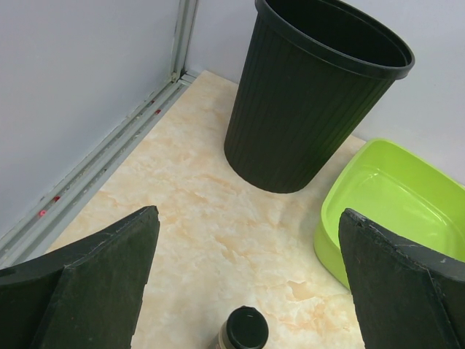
Give me the side offset to the black lid at pixel (248, 326), measured from the fingertips.
right 0.2cm
How far off is the black lid at pixel (248, 326) from whoever took this picture?
(A) 28.7cm
(B) 19.6cm
(C) 42.0cm
(D) 61.5cm
A
